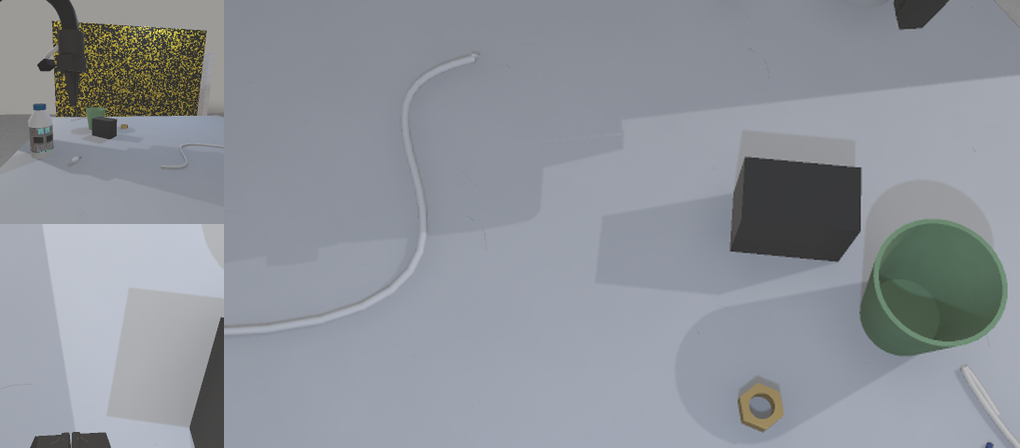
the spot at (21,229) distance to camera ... 227mm
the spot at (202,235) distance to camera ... 232mm
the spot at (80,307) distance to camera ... 248mm
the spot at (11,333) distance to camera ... 253mm
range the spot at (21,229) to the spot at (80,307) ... 48mm
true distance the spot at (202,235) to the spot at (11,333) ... 107mm
